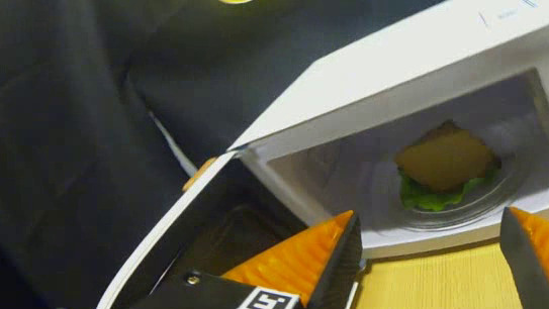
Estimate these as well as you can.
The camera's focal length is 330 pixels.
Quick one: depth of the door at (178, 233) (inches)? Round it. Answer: 11 in
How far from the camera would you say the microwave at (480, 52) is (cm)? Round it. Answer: 17 cm
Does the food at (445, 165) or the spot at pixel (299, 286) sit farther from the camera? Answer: The food at (445, 165)
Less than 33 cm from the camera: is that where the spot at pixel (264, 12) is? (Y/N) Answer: N
